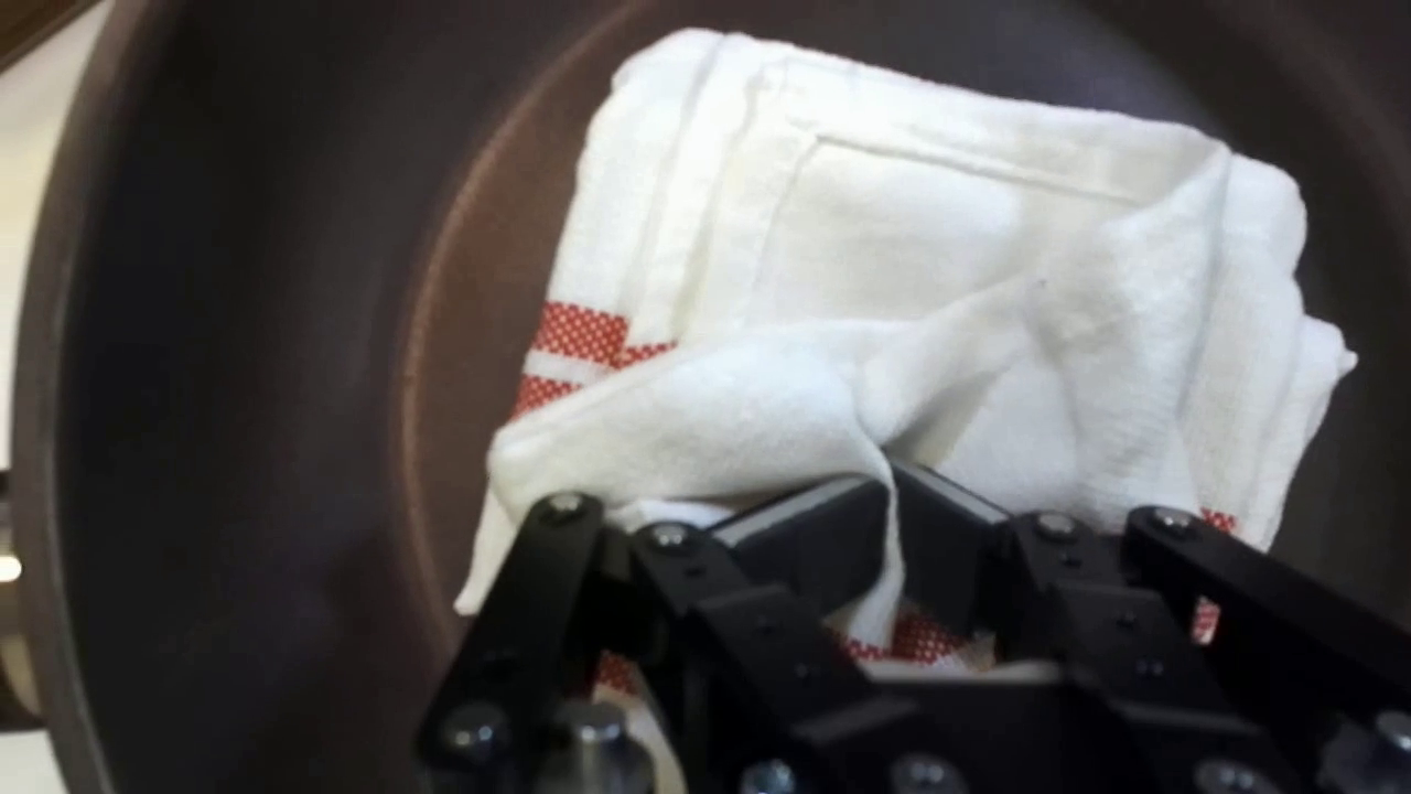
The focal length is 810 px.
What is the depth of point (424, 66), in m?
0.166
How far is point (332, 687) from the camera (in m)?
0.162
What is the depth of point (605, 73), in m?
0.178
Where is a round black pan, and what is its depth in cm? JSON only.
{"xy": [311, 191], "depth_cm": 15.8}
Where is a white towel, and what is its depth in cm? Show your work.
Pixel: (943, 277)
Edge pixels: (541, 324), (1296, 264)
Apparent size = √((1296 − 541)² + (324 − 264)²) = 757 px
Physical size ≈ 14.4 cm
Depth = focal length × physical size / apparent size = 810 × 14.4 / 757 = 15.4 cm
